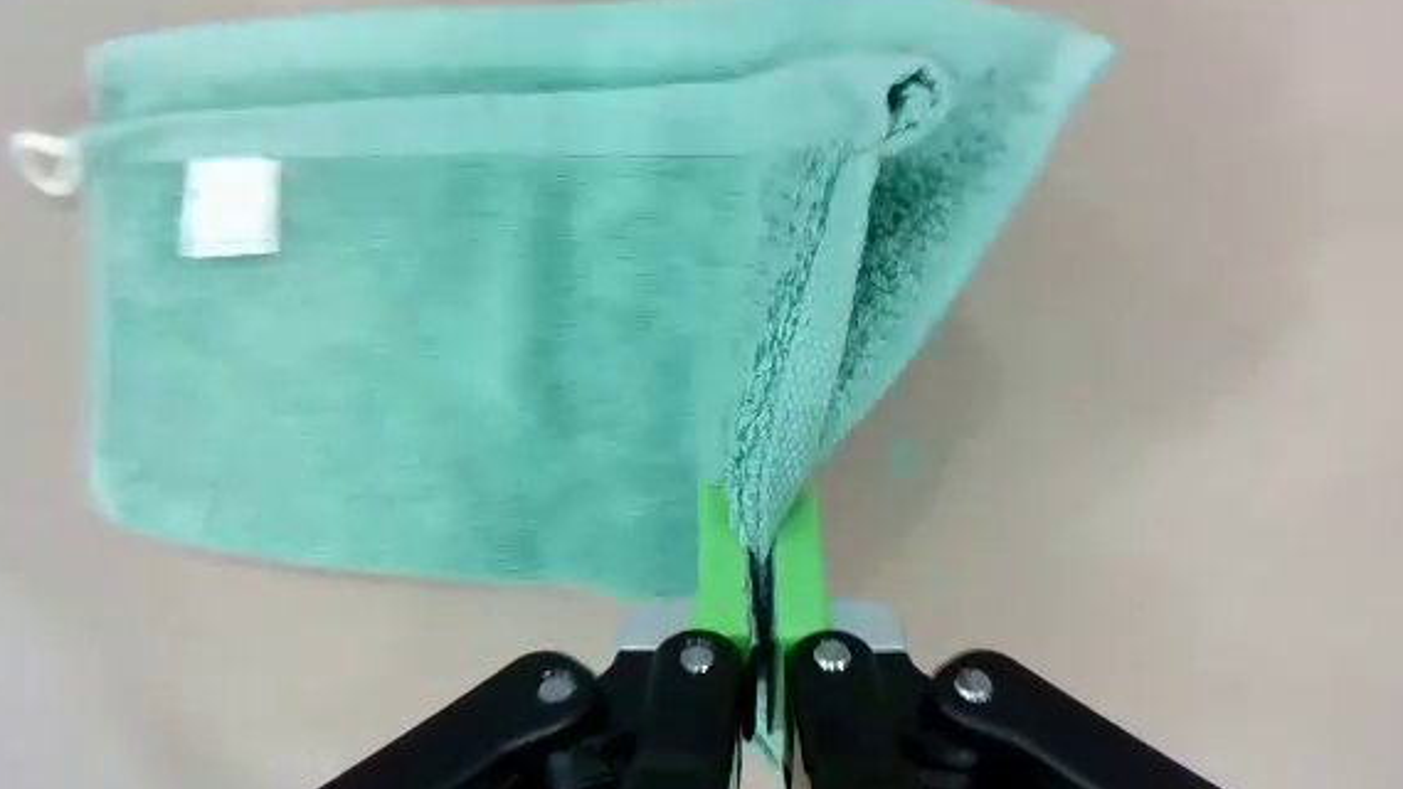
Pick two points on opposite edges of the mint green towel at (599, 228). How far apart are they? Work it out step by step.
Physical size ≈ 18.6 cm
Endpoints: (591, 4), (613, 591)
Apparent size = √((613 − 591)² + (591 − 4)²) = 587 px
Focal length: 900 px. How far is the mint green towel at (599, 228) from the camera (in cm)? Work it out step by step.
Depth = focal length × physical size ÷ apparent size = 900 × 18.6 ÷ 587 = 28.5 cm
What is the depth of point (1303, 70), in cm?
27.0
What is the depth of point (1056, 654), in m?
0.301
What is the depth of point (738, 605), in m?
0.117
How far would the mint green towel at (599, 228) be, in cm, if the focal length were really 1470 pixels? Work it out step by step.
Depth = focal length × physical size ÷ apparent size = 1470 × 18.6 ÷ 587 = 46.6 cm
